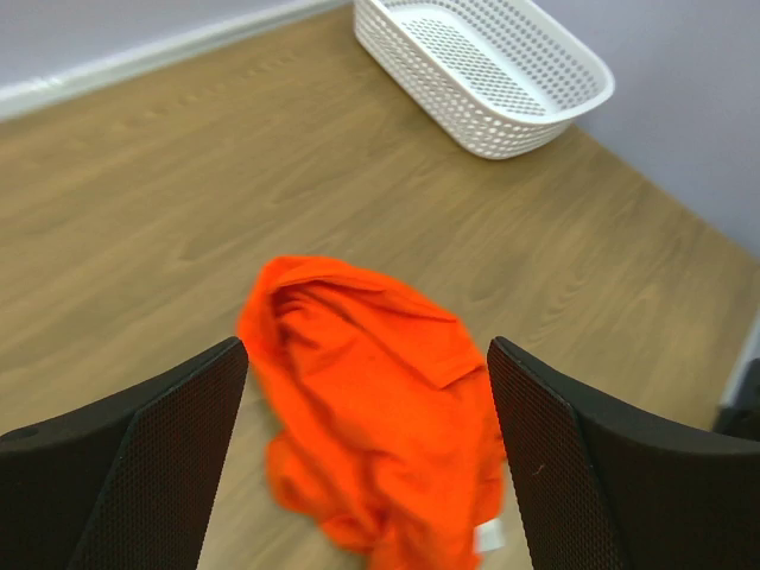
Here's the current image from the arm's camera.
With 2 cm more along my pointing direction, would I still be short of the fabric at x=386, y=451? Answer in JSON.
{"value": true}
Lateral shift needed to align the end effector with the fabric at x=386, y=451 in cm? Answer in JSON. Positive means right.
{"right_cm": 0.8}
